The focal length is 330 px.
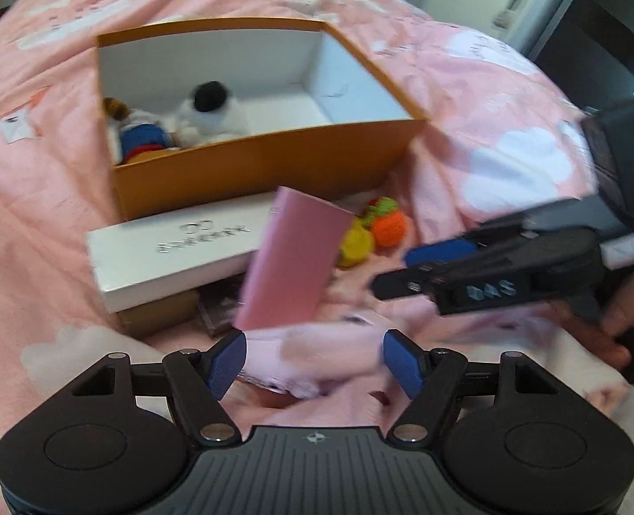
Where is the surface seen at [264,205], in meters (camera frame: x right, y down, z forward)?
(-0.040, -0.040, 0.250)

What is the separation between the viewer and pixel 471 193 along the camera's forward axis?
0.34 metres

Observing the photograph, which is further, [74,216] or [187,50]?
[187,50]

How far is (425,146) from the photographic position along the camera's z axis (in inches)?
14.48

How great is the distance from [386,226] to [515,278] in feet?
0.67

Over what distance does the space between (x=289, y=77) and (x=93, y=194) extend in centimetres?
31.3

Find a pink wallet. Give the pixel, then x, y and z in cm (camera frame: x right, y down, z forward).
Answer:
(292,264), at (-1.7, 0.5, 22.5)

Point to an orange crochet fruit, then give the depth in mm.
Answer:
[386, 224], 320 mm

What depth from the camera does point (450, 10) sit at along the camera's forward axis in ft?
5.86

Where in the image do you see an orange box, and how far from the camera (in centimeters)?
[261,171], 24.0 centimeters

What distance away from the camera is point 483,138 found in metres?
0.34

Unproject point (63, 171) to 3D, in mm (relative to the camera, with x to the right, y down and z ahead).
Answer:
(-244, -83, 238)

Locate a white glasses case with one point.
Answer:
(173, 246)

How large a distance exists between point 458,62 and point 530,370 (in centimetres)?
53.0

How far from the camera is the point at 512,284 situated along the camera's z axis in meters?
0.12

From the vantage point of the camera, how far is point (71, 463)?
0.04 meters

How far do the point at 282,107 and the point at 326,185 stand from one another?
17.0 cm

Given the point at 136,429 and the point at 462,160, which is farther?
the point at 462,160

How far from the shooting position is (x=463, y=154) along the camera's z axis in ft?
1.12

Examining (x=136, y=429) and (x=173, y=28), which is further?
(x=173, y=28)

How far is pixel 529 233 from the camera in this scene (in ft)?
0.55
